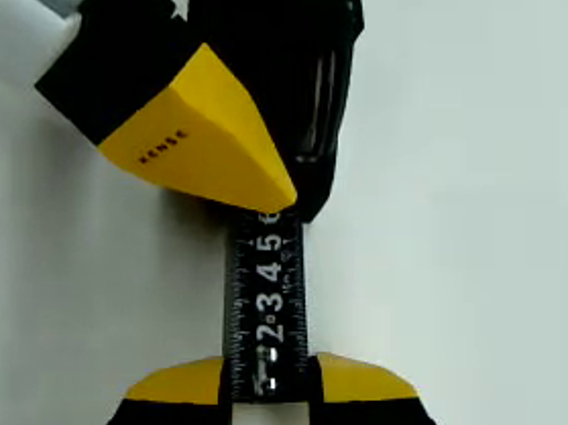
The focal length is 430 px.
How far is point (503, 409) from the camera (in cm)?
11.5
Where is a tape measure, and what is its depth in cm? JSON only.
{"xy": [263, 354], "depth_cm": 11.0}
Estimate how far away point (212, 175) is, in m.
0.095
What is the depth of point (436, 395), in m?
0.120
